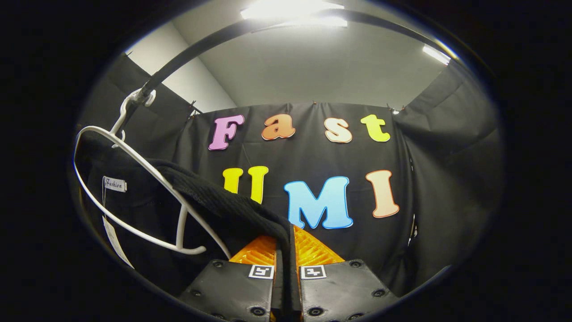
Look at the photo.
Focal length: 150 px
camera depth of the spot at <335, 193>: 27.4 in.
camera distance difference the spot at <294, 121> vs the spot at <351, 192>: 10.9 in.
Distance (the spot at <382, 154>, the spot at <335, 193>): 16.2 in.
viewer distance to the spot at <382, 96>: 73.6 in.
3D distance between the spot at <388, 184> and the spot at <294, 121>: 29.7 in.
